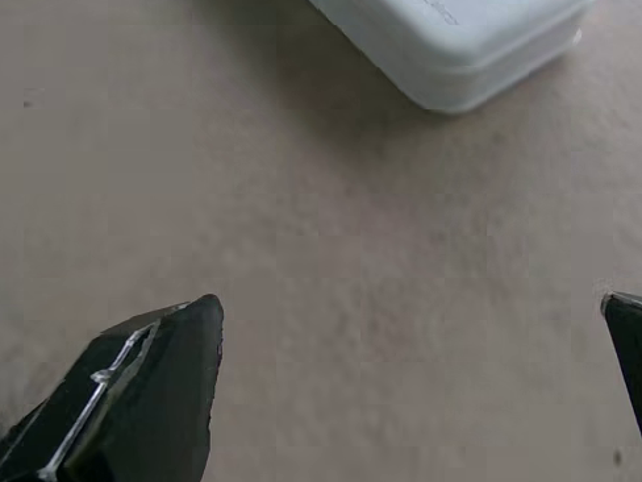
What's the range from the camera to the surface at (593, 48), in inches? 8.1
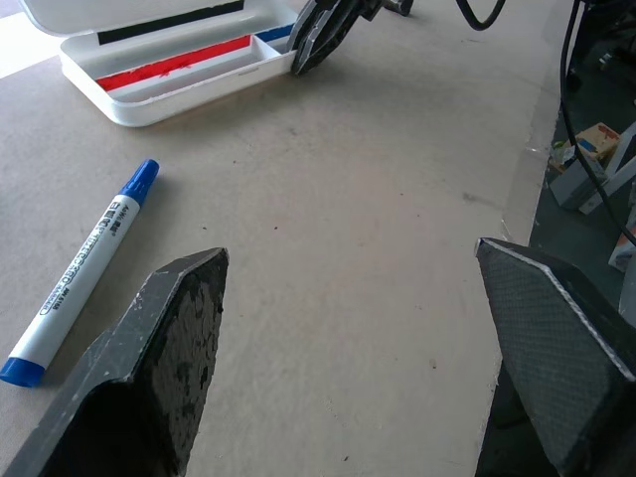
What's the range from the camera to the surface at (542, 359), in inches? 2.8
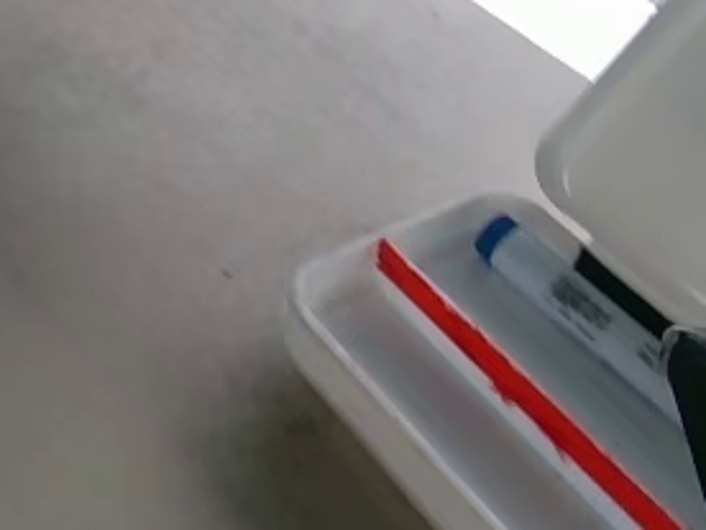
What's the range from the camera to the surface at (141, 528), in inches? 8.7
